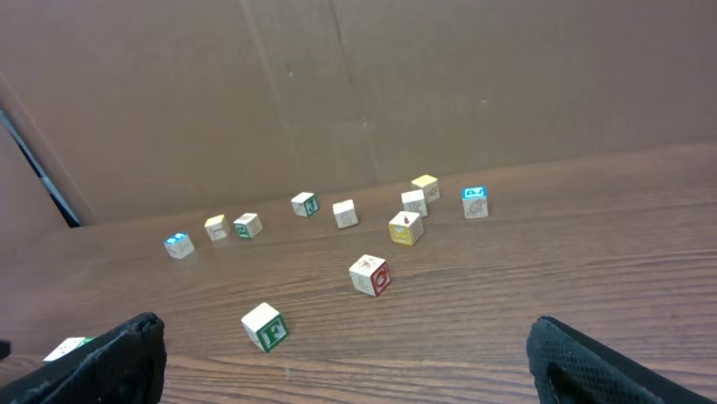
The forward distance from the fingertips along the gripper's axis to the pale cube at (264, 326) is 7.6 in.
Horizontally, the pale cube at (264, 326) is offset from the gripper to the left.
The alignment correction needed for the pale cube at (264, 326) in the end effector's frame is 3.5 in left and 7.2 in down.
